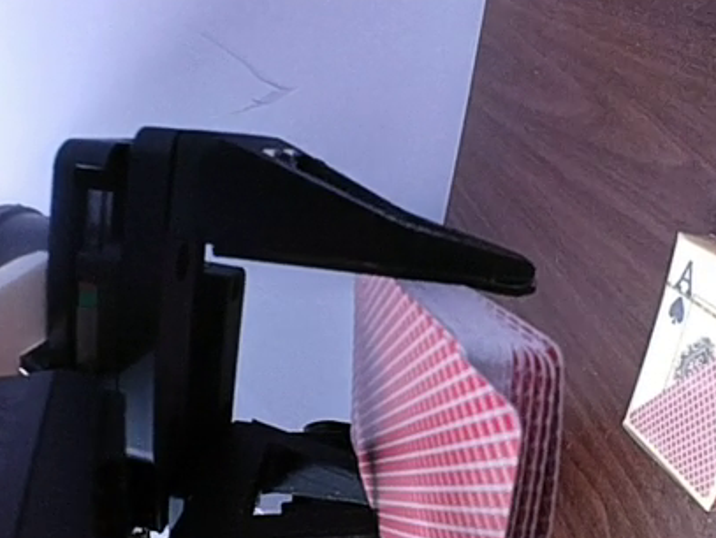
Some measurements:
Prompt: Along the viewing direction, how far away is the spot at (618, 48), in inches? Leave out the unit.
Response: 11.0

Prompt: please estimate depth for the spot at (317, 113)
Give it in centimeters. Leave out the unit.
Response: 51.0

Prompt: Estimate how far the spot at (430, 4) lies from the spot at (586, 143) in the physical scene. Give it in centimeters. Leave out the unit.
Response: 21.9

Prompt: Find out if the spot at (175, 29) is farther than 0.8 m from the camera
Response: no

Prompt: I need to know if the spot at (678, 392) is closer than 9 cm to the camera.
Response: no

